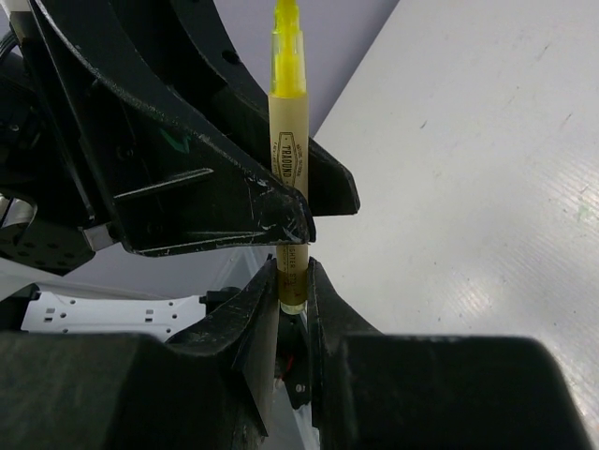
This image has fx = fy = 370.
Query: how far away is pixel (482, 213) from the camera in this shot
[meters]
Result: I'd estimate 0.370 m.
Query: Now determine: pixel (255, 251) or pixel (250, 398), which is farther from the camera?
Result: Pixel (255, 251) sits farther back.
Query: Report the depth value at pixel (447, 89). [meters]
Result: 0.452 m or so.
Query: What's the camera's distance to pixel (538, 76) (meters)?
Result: I'd estimate 0.361 m.
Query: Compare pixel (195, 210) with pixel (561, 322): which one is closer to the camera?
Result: Pixel (195, 210) is closest.
